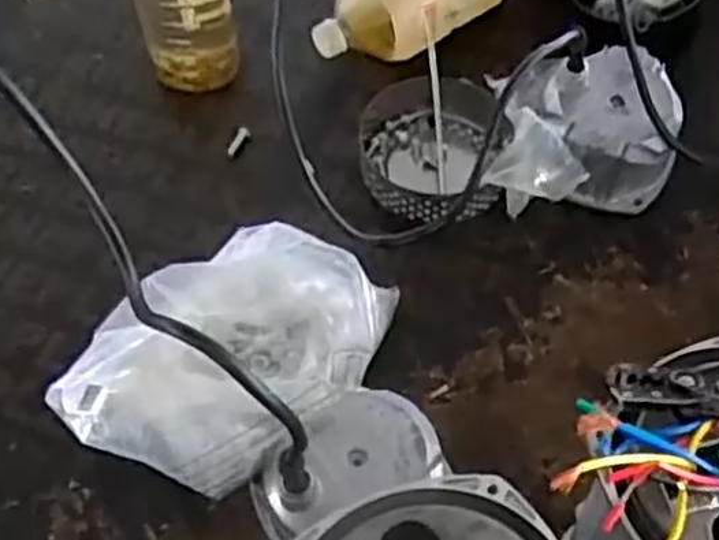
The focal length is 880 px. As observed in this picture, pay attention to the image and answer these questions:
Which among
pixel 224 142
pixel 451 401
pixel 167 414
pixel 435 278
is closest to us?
pixel 167 414

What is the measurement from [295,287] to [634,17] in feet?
1.460

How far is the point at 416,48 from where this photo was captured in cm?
86.5

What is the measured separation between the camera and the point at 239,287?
64.1 cm

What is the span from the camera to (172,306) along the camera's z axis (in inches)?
23.80

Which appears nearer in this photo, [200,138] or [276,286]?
[276,286]

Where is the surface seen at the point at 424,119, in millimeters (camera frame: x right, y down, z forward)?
(62, -138, 840)

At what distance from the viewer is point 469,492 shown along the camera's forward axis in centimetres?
38.9

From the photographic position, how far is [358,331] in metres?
0.593

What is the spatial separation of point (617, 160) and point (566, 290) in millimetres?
120

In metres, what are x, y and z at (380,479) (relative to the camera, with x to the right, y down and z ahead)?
(0.014, 0.137, 0.568)

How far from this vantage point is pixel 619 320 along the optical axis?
2.344 ft

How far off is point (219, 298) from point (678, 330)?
1.217 feet

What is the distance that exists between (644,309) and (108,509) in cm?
44.8

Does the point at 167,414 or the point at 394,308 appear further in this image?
the point at 394,308

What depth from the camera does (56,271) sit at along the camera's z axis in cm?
76.5

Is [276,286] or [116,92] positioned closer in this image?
[276,286]

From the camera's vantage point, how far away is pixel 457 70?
0.894 metres

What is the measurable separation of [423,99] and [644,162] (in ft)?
0.712

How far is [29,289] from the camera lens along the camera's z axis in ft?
2.465

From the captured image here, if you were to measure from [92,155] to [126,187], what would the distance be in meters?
0.053

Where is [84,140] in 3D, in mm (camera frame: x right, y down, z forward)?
(-247, -114, 844)

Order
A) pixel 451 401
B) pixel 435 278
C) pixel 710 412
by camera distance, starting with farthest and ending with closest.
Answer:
pixel 435 278
pixel 451 401
pixel 710 412
